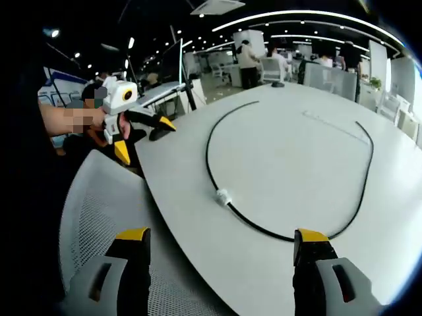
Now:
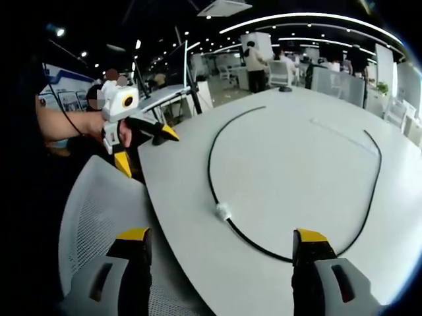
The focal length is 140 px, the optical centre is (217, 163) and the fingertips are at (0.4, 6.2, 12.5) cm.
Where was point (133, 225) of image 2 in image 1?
[133, 221]
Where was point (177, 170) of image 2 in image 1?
[175, 162]
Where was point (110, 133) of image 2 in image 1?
[110, 125]
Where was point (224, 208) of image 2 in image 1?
[224, 193]
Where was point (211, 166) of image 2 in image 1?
[209, 156]
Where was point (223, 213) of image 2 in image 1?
[223, 198]
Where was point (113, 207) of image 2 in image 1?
[114, 202]
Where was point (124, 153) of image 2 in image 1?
[123, 142]
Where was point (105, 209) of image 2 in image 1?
[105, 203]
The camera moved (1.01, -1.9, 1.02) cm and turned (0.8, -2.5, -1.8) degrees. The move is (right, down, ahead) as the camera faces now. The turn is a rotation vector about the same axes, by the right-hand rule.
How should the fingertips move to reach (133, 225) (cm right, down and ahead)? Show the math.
Same point in image 1: (133, 221)
Lens distortion: too large to triangulate
Depth by eye ≈ 22.8 cm
Right of the camera ≈ -17.2 cm
Down from the camera ≈ 12.7 cm
From the fingertips = (right, down, depth) - fingertips = (-17.2, 12.7, 22.8) - (0.4, 6.2, 12.5) = (-17.6, 6.5, 10.3) cm
If I closed now, would that point be between the fingertips? no
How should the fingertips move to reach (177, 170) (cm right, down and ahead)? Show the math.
Same point in image 1: (175, 162)
Lens distortion: small
With the camera's turn undone = (175, 162) rotated by (-0.8, 2.5, 1.8) degrees = (182, 163)
Parallax in y = 163 - 170 = -7 px, too small to triangulate
Depth by eye ≈ 36.3 cm
Right of the camera ≈ -10.8 cm
Down from the camera ≈ 1.9 cm
From the fingertips = (right, down, depth) - fingertips = (-10.8, 1.9, 36.3) - (0.4, 6.2, 12.5) = (-11.2, -4.3, 23.8) cm
If I closed now, would that point be between the fingertips? no
